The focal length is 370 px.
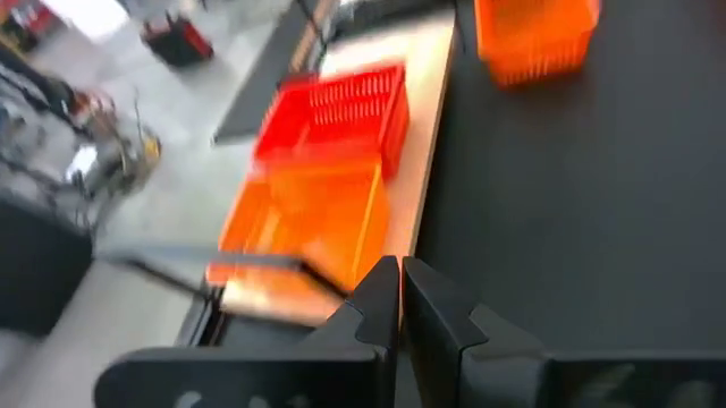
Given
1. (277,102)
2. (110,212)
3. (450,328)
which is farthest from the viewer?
(110,212)

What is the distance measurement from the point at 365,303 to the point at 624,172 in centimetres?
33.7

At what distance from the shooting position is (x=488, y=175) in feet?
1.233

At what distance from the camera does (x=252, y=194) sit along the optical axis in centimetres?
37.2

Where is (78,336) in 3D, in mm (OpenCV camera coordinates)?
(-1515, 678, 1915)

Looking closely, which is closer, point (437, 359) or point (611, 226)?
point (437, 359)

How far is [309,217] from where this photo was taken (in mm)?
394

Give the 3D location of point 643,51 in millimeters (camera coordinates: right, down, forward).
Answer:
(286, -161, 375)

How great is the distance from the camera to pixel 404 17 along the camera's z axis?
598 millimetres

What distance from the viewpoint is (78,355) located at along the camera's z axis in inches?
72.12

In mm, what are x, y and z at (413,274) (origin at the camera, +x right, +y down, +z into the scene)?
(11, 16, 89)

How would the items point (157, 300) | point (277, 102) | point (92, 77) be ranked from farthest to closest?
1. point (92, 77)
2. point (157, 300)
3. point (277, 102)

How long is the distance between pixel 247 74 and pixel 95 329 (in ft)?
6.298

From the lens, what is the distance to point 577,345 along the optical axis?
0.882 ft

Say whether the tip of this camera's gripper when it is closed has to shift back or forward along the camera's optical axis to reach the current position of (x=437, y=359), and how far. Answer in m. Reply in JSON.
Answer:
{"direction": "back", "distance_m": 0.040}

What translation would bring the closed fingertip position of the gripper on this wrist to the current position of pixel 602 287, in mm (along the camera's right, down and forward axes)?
(172, 43, 171)

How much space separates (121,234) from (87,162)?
3.008 feet

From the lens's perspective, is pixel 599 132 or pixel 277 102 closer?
pixel 599 132

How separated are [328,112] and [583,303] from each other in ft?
1.058

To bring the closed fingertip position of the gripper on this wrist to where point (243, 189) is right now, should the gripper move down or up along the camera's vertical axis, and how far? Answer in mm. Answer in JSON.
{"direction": "up", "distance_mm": 37}

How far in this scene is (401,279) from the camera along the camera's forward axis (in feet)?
0.305

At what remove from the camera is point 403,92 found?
0.367 meters

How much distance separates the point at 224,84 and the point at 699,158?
3031 millimetres

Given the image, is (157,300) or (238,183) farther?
(238,183)

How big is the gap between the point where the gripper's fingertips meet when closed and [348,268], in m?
0.241

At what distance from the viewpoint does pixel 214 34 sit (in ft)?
11.429

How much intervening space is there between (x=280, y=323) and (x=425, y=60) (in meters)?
0.351
